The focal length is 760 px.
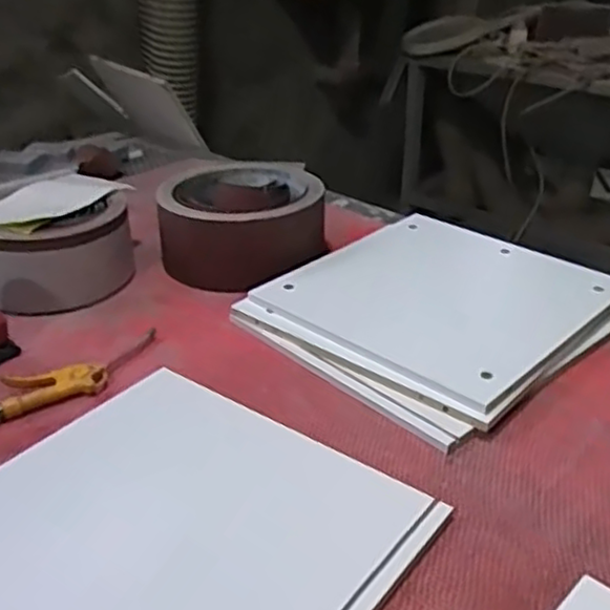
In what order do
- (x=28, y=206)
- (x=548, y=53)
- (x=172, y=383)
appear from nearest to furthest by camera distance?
(x=172, y=383) → (x=28, y=206) → (x=548, y=53)

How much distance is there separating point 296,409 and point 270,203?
1.267ft

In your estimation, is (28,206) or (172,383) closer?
(172,383)

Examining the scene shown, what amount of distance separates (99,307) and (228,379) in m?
0.254

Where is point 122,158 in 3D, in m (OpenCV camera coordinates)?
(-0.443, -0.356, 1.827)

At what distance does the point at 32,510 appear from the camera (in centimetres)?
87.3

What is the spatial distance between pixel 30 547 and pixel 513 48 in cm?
240.8

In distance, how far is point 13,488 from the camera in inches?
32.56

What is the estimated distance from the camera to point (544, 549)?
2.221 feet

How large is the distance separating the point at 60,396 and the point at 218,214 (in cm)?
39.3

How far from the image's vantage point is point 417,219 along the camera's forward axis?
4.155 feet

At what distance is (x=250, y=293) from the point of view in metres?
1.054

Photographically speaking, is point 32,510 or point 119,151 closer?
point 32,510

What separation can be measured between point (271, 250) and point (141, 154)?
869 millimetres

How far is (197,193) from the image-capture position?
122.3 cm

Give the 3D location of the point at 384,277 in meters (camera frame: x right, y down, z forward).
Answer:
(0.118, -0.041, 1.123)

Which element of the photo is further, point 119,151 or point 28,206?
point 119,151

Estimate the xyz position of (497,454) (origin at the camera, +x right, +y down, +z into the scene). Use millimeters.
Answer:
(200, 155, 794)

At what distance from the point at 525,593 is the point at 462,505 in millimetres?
106

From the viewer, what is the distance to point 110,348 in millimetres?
1049

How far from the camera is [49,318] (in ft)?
3.489

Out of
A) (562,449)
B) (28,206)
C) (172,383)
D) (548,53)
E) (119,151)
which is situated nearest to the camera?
(562,449)

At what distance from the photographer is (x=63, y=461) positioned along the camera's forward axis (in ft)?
2.851
